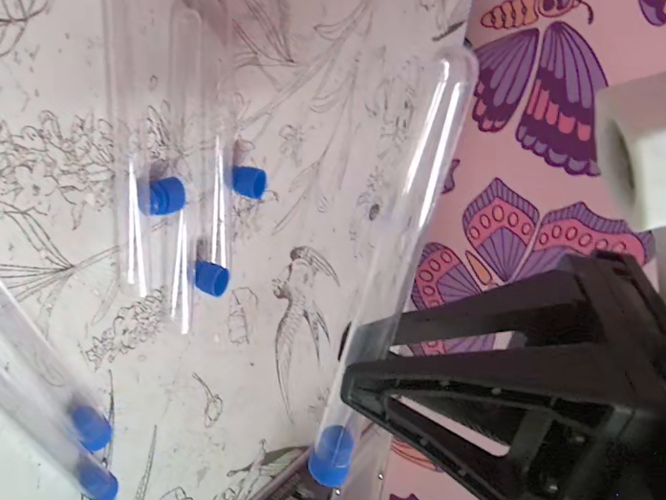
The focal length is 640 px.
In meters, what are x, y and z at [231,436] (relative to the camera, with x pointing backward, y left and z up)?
(-0.440, 0.073, -0.120)

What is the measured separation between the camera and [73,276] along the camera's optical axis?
0.26 m

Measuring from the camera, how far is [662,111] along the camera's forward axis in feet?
0.59

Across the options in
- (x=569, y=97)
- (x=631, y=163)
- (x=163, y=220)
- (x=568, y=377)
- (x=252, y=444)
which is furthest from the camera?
(x=569, y=97)

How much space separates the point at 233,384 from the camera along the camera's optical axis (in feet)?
1.39

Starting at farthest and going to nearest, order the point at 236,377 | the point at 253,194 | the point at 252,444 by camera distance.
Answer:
the point at 252,444
the point at 236,377
the point at 253,194

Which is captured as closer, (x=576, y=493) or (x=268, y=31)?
(x=576, y=493)

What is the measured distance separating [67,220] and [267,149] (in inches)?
6.30

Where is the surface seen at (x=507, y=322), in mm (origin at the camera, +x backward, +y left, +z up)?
(-237, -57, -23)

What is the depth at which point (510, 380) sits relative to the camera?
0.695ft

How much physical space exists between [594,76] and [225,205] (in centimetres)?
47.7

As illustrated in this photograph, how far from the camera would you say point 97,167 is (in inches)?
10.19

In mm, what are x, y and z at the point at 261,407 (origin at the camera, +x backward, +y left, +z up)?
(-473, 57, -108)

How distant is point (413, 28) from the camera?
1.830ft

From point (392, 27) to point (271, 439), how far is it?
0.32m

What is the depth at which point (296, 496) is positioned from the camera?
0.55 metres

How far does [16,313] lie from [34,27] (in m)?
0.10

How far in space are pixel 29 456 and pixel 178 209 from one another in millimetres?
123

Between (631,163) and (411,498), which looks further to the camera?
(411,498)

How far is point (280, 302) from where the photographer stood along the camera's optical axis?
45.7 centimetres

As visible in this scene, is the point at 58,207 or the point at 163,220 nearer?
the point at 58,207

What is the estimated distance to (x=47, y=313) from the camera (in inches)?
9.96

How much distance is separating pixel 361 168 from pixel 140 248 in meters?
0.27
